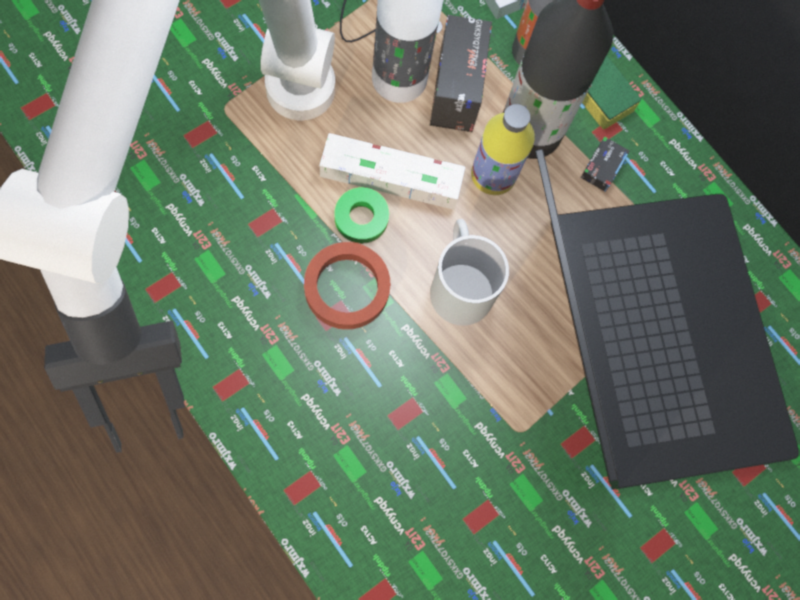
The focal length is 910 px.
[request] What depth does the camera see the box at (605, 164) at (centimeters)? Tell me briefly.
[reply] It's roughly 120 cm from the lens.
[request] I want to know how far the laptop at (670, 339) is from the camera. In centimeters, please. Tell me briefly.
[reply] Depth: 115 cm.
[request] Checking: how far is the sponge at (610, 96) from my camera right now (centimeters)? Tell me briefly.
[reply] I'd say 122 cm.
[request] The point at (98, 599) or the point at (81, 19), farther from camera? Tell me briefly.
[reply] The point at (98, 599) is the farther one.
[request] Looking at this photo, is the point at (278, 55) or the point at (496, 6) farther from where the picture was taken? Tell me briefly.
[reply] The point at (496, 6) is further.
